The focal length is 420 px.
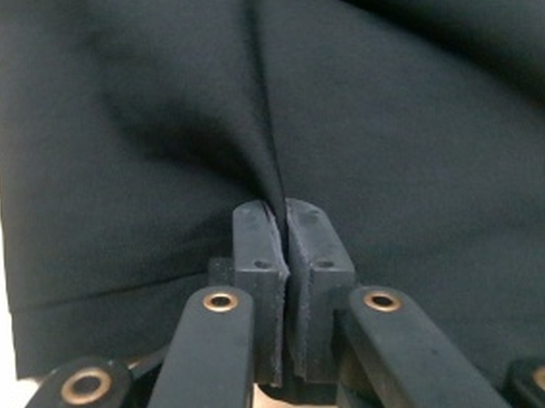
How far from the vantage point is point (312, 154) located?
140mm

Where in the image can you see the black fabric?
(418, 126)

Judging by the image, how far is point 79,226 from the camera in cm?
11.2

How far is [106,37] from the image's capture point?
137 millimetres

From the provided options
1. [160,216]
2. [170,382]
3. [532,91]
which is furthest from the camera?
[532,91]

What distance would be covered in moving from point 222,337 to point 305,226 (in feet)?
0.12

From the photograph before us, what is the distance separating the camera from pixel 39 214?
0.11 meters

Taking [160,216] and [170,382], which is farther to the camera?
[160,216]

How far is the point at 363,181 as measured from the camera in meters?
0.14

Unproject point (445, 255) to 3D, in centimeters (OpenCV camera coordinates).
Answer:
(5.4, 1.6, 13.8)

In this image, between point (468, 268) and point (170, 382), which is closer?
point (170, 382)

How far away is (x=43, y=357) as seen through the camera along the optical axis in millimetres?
99

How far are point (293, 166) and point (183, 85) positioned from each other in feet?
0.14

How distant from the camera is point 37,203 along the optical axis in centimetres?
11.5

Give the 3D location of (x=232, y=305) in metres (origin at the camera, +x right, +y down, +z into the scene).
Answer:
(-0.007, 0.017, 0.071)

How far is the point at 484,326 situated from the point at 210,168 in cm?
9.8

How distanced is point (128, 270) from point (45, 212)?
3.0 centimetres

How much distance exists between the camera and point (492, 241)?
0.465ft
